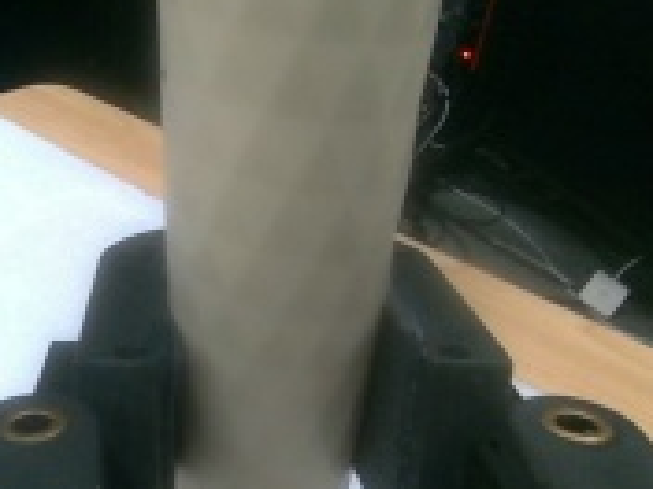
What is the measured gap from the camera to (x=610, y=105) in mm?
1642

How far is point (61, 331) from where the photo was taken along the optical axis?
0.306 meters

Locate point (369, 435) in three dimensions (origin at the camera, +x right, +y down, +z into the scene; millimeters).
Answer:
(5, 22, 92)

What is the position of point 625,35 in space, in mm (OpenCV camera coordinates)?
(532, -379, 1591)

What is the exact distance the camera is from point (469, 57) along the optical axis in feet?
6.113

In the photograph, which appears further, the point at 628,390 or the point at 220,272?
the point at 628,390

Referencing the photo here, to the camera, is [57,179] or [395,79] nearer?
[395,79]

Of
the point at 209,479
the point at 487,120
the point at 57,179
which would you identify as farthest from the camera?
the point at 487,120

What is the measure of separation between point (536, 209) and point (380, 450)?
1787mm

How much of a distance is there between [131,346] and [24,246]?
298mm

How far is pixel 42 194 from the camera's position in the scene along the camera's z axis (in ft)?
1.294

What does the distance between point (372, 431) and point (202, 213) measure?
3.3 centimetres

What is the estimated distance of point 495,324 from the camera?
15.43 inches

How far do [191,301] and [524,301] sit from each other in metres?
0.350

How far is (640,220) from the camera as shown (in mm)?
1655

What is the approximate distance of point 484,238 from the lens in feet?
6.018

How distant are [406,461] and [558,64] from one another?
1.727 m

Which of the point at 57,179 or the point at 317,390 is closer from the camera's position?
the point at 317,390

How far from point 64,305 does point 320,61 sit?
27.8cm

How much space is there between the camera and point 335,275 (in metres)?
0.079

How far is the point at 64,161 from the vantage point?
1.398 ft

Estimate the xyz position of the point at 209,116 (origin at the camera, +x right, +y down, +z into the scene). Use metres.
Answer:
(-0.010, -0.011, 0.071)

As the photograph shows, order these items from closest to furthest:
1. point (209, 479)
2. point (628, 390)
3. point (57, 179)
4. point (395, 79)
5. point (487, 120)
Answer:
point (395, 79), point (209, 479), point (628, 390), point (57, 179), point (487, 120)
